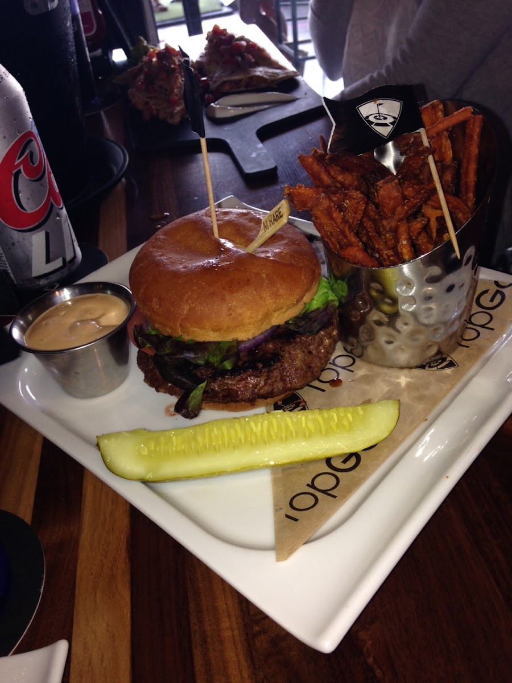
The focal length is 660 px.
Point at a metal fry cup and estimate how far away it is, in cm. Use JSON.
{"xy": [416, 289], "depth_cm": 30.6}
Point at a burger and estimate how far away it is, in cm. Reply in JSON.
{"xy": [229, 313], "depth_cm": 31.8}
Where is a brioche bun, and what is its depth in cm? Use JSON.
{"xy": [222, 276], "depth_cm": 32.4}
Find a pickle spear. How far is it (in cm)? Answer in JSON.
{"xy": [246, 441], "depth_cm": 30.2}
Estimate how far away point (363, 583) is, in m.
0.25
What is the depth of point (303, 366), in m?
0.33
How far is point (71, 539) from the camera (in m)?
0.29
